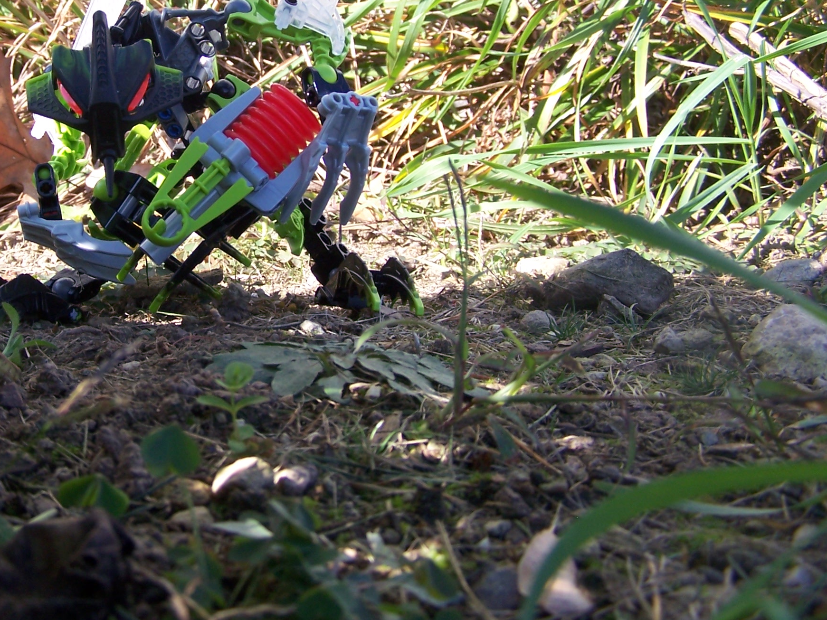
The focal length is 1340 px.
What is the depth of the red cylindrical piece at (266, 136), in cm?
53.0
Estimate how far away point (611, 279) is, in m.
0.53
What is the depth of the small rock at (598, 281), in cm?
54.7
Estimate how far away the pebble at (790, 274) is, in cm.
62.7
